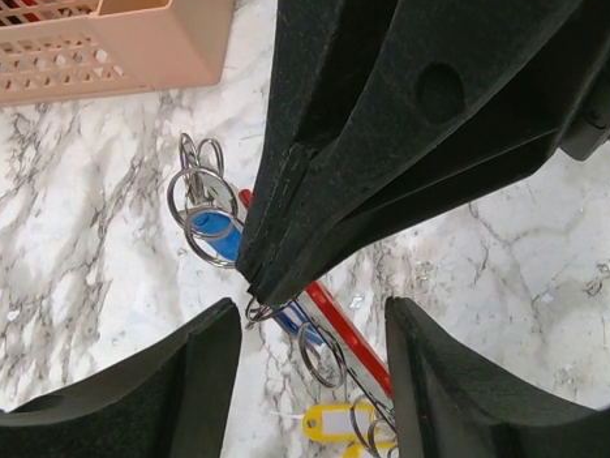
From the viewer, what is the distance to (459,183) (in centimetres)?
12.2

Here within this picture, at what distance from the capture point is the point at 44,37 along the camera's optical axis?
42.9cm

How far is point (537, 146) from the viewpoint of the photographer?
0.377ft

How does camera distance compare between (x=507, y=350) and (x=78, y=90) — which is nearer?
(x=507, y=350)

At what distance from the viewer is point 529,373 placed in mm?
300

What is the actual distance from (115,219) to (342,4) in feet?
1.29

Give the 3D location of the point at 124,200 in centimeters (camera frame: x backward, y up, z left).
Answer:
(-43.9, 2.4, 15.1)

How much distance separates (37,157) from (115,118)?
0.271 feet

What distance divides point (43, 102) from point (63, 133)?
0.169 ft

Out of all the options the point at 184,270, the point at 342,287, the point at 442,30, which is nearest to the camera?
the point at 442,30

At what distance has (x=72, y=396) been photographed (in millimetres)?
80

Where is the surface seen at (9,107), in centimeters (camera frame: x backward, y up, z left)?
(-52.7, 12.0, 29.3)

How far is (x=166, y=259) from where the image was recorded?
40.5 cm

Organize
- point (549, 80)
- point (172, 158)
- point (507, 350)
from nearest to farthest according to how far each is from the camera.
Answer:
1. point (549, 80)
2. point (507, 350)
3. point (172, 158)

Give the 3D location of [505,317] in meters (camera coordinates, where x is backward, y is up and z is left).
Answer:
(-0.317, -0.057, -0.128)

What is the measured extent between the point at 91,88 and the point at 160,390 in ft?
1.53

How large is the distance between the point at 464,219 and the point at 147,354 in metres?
0.29

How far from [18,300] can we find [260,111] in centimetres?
25.2

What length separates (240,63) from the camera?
466mm

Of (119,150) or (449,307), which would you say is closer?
(449,307)

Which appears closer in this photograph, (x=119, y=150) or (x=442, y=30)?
(x=442, y=30)

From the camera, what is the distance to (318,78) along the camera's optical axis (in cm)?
8.7

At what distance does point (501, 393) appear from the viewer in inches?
2.99
